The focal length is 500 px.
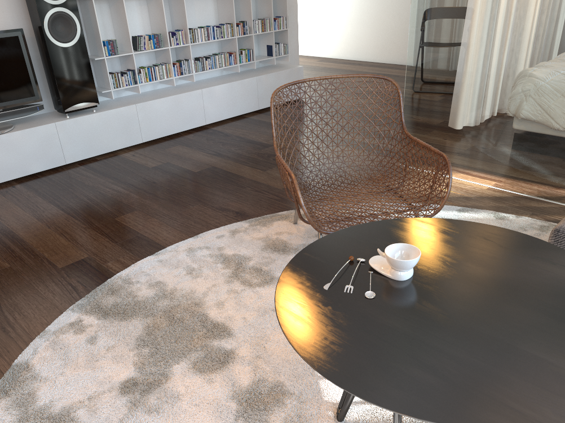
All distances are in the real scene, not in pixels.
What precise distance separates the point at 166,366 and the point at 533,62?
7.61ft

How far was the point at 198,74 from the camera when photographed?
4.71m

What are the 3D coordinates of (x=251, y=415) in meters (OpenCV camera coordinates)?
(-0.09, 0.62, 1.47)

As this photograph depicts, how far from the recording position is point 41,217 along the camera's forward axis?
2888mm

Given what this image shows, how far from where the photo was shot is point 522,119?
274 centimetres

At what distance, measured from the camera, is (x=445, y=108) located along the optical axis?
3040 millimetres

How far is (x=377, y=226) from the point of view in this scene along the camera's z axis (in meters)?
1.56

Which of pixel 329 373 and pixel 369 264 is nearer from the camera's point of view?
pixel 329 373

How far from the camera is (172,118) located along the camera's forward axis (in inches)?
166

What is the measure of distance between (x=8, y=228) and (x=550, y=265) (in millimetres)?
2674

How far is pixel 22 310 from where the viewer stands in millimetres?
2050

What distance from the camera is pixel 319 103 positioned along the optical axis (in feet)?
16.7

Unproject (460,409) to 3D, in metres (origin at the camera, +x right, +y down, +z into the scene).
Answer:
(0.32, 0.36, 0.88)

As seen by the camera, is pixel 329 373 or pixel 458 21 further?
pixel 458 21

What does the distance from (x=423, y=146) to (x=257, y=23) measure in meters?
2.94

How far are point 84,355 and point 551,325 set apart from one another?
149 centimetres

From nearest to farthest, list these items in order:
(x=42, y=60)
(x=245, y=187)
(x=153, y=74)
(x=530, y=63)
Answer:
(x=530, y=63)
(x=245, y=187)
(x=42, y=60)
(x=153, y=74)

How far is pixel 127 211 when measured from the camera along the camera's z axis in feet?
9.55

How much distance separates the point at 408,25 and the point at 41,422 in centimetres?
641

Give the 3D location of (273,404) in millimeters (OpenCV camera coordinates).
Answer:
(-29, 600, 1512)

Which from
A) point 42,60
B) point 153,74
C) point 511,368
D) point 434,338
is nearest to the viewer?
point 511,368

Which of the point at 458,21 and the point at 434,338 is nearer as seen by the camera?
the point at 434,338

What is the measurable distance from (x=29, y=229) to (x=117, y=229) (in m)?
0.51
